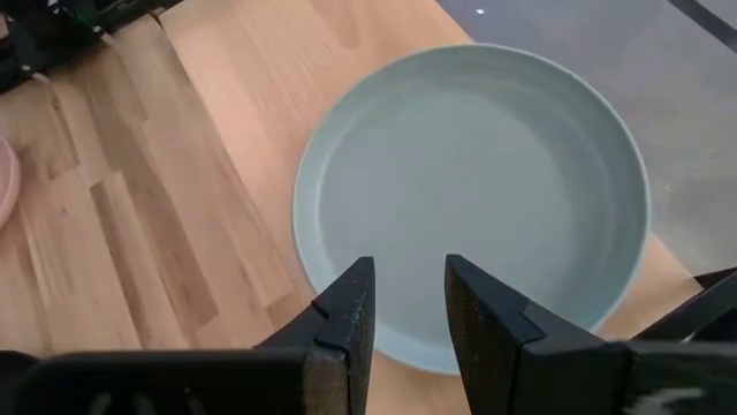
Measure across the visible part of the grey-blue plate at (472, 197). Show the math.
Actual span ~ 18.9 cm
Edge pixels: (300, 256), (637, 150)
Span in the image = sqrt((637 - 300)**2 + (256 - 150)**2) = 353 px
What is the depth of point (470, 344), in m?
0.083
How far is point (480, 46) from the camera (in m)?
0.226
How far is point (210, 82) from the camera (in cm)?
29.6
